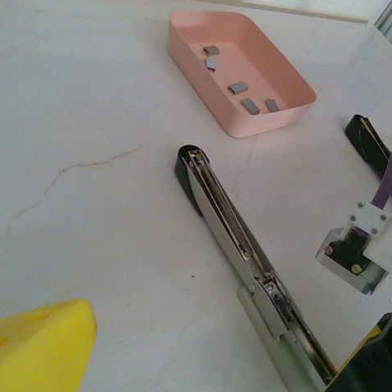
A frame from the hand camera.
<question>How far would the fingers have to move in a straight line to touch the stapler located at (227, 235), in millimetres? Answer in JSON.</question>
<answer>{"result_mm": 181}</answer>
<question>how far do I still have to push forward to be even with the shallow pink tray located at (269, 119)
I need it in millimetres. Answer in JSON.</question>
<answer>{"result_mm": 301}</answer>
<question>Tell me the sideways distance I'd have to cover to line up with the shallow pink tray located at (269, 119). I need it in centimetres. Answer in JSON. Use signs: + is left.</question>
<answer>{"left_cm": -2.6}</answer>
